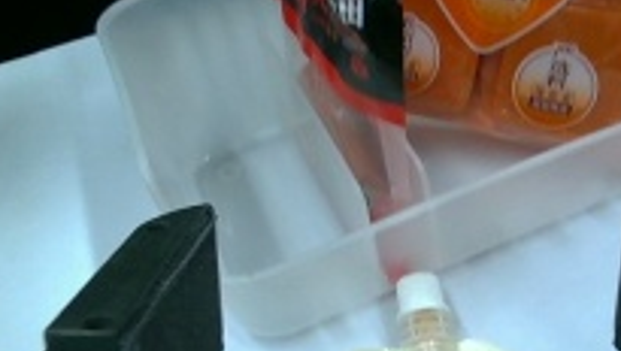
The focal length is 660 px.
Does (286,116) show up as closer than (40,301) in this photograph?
No

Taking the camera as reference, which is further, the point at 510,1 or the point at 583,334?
the point at 510,1

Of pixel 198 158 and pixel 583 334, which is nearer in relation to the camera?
pixel 583 334

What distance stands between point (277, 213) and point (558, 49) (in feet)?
0.476

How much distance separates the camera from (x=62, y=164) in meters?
0.369

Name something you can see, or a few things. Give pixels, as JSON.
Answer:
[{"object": "clear bin", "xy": [225, 204]}]

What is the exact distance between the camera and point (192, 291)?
0.265ft

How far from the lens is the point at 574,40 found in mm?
264

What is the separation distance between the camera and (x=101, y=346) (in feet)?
0.211

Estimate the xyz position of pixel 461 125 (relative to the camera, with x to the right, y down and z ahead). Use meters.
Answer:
(0.071, -0.023, 0.303)

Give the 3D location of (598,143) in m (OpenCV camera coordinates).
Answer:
(0.108, -0.012, 0.240)

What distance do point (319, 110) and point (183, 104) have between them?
0.096 metres

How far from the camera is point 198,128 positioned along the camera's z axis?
0.335 metres

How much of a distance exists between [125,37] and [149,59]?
0.015m

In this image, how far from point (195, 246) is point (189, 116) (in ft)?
0.828

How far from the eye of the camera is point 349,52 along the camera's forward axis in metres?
0.212

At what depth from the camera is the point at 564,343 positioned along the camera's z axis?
0.235 m

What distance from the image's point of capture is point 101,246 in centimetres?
31.7
